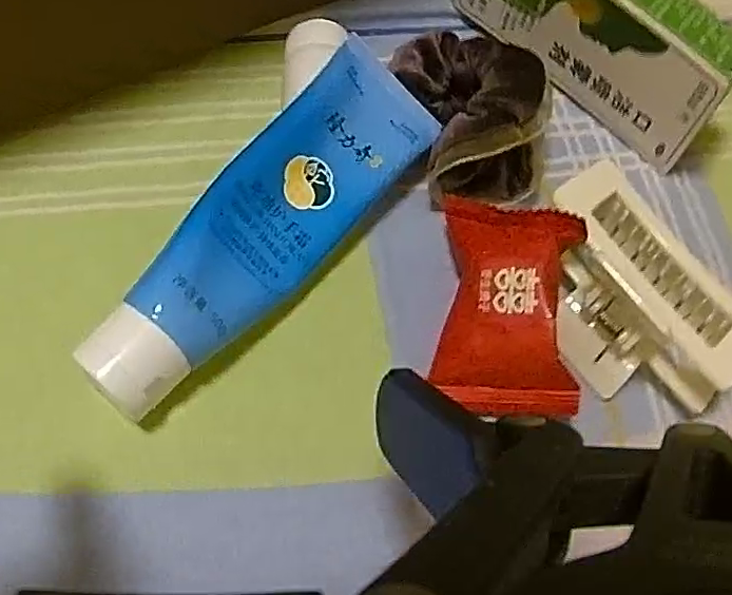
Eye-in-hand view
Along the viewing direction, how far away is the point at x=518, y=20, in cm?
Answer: 30 centimetres
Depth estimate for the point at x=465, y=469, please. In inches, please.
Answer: 4 inches
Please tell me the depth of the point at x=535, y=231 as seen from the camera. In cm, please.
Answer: 24 centimetres
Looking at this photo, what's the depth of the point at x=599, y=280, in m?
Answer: 0.24 metres
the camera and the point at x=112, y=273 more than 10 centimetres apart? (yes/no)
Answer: yes
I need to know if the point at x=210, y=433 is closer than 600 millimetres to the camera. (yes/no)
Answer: yes
